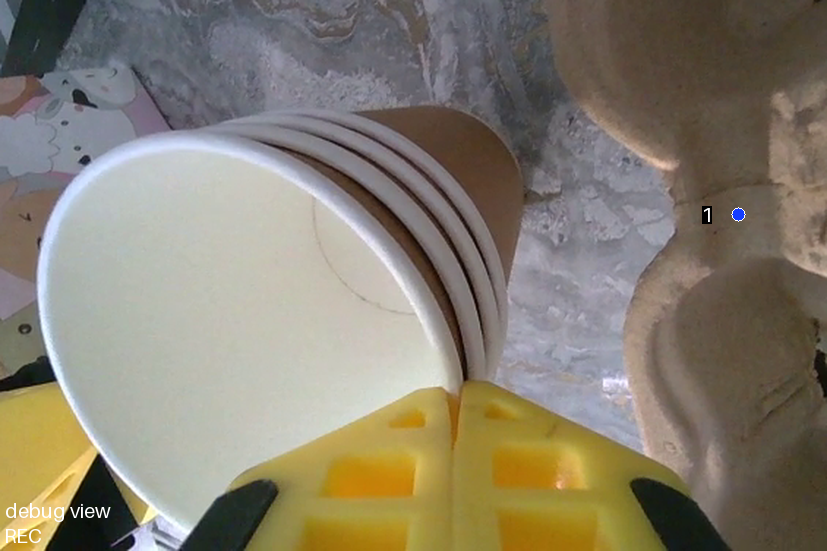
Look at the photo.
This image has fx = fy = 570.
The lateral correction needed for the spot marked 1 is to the right.
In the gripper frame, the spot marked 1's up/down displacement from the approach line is 2.3 centimeters up.
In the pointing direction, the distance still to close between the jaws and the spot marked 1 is 2.8 centimeters.
